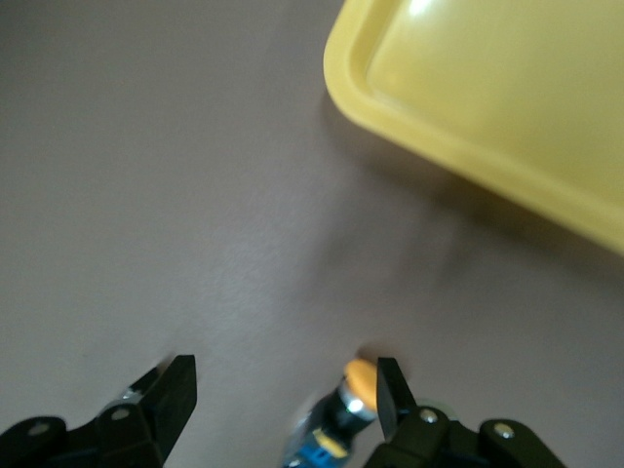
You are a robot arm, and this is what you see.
**What's the depth to the bottle located at (342, 421)?
1) 12.6 inches
2) 18.0 inches
3) 8.8 inches
4) 25.7 inches**
3

**Measure how much further back pixel (158, 55) is relative to pixel (560, 128).
1) 2.1 inches
2) 1.3 inches**
2

**what depth is pixel (352, 345) at
1) 4.7 inches
2) 1.1 inches
3) 9.9 inches
4) 2.3 inches**
3

**How far off is pixel (499, 81) from whoever took this picture?
1) 8.8 inches
2) 40.6 inches
3) 18.9 inches
4) 4.1 inches**
1

**Tell me the distance from the viewpoint to pixel (583, 113).
1) 30.0 inches
2) 8.6 inches
3) 55.9 inches
4) 16.1 inches**
2

**How far from the camera would you say pixel (375, 256) is?
1) 9.6 inches
2) 2.5 inches
3) 4.9 inches**
1

